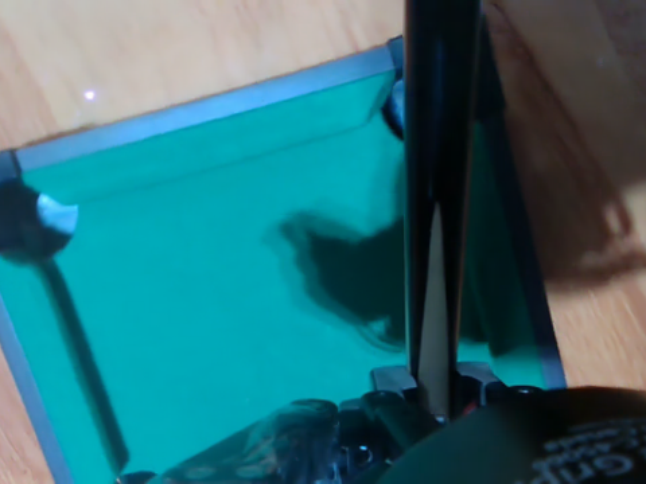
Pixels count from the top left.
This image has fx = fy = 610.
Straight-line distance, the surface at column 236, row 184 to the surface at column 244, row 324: 2.5 inches.
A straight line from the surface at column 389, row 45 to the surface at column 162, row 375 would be 7.0 inches long.
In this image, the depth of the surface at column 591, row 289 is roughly 12.9 inches.
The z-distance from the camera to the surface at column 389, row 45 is 9.5 inches.
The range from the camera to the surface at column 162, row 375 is 11.1 inches.
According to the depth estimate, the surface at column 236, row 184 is 10.5 inches from the camera.
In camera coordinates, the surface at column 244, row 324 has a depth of 11.0 inches.
